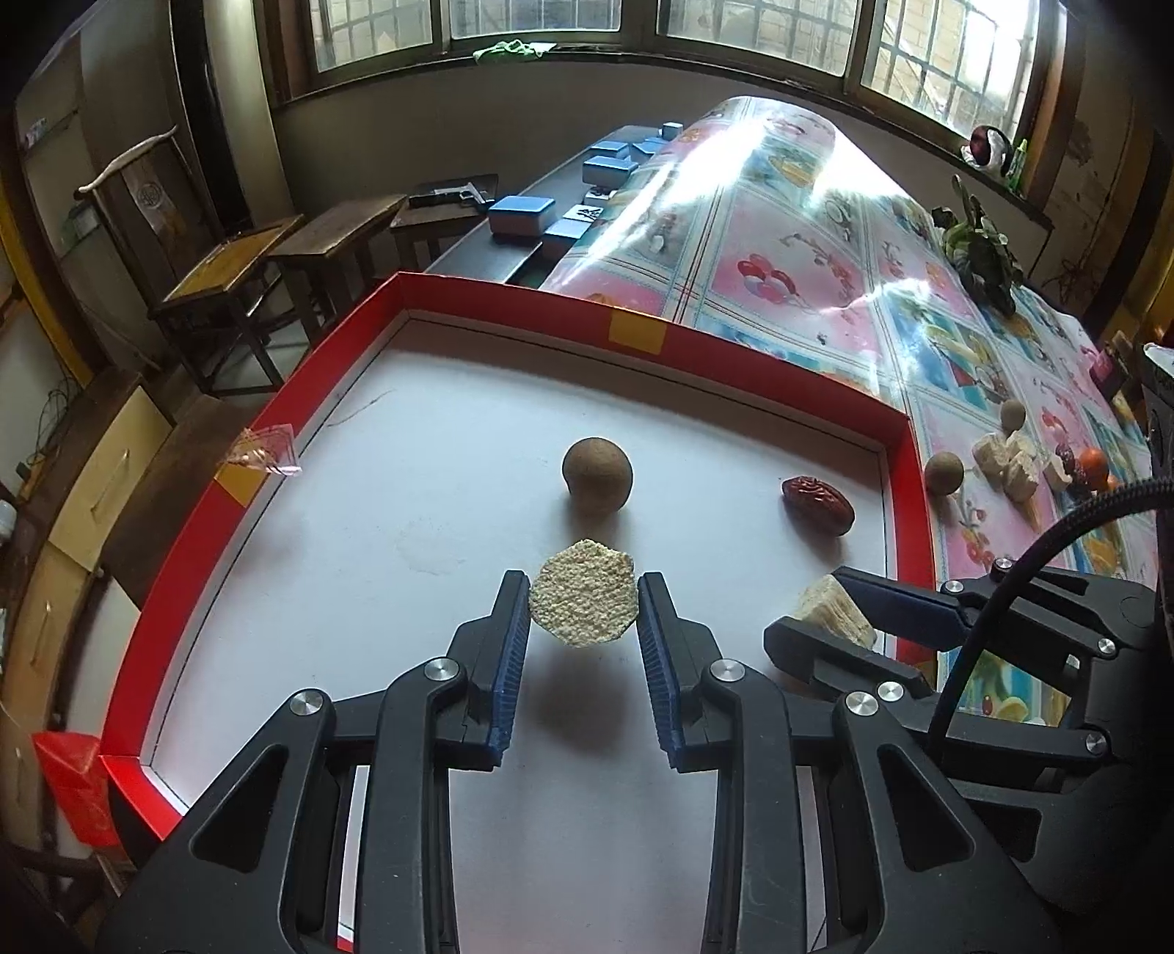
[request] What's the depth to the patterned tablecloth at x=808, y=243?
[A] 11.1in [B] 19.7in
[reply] [A]
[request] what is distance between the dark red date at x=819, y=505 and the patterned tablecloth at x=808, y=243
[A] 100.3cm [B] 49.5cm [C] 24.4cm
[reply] [C]
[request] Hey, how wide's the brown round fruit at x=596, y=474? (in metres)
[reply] 0.023m
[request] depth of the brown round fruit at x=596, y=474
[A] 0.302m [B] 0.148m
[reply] [B]
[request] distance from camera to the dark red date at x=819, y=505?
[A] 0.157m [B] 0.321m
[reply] [A]
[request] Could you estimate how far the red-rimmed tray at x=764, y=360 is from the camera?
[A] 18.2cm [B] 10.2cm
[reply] [A]
